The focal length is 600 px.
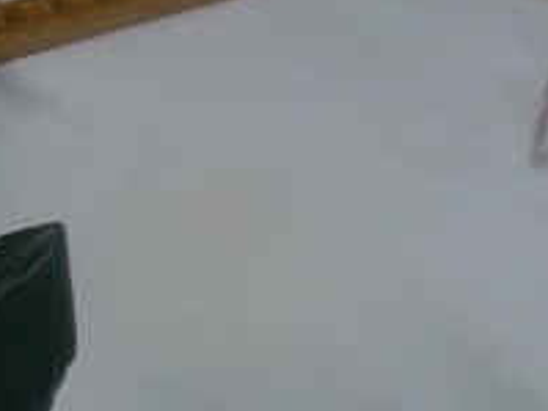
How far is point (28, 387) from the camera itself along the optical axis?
0.076m

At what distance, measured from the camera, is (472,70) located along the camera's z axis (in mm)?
352

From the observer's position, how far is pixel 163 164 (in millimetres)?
289

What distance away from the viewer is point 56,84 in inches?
14.24

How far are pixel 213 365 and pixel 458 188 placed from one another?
135 millimetres

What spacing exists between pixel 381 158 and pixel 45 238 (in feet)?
0.723

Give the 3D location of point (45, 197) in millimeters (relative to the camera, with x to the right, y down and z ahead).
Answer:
(-102, -4, 272)

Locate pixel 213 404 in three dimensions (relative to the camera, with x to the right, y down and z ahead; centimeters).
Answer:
(-1.8, 6.0, 18.3)

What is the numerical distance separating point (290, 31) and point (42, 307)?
1.176ft

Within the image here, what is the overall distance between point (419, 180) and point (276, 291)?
0.091 m

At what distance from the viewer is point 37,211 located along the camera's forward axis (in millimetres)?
265

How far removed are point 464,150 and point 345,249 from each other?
9.3 centimetres

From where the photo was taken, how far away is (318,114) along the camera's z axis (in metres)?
0.320

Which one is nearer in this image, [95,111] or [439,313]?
[439,313]

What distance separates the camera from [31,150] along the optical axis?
305mm

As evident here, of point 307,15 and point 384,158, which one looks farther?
point 307,15

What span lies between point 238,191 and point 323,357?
9.8cm

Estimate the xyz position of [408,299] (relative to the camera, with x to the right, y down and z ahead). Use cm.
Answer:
(4.9, 3.4, 21.2)

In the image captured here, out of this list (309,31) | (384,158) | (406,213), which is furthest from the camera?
(309,31)

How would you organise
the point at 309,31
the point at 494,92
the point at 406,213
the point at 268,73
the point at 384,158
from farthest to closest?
the point at 309,31, the point at 268,73, the point at 494,92, the point at 384,158, the point at 406,213

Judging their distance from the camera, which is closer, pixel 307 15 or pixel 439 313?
pixel 439 313

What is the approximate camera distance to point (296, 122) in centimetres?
31.4

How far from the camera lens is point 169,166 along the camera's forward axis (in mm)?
287
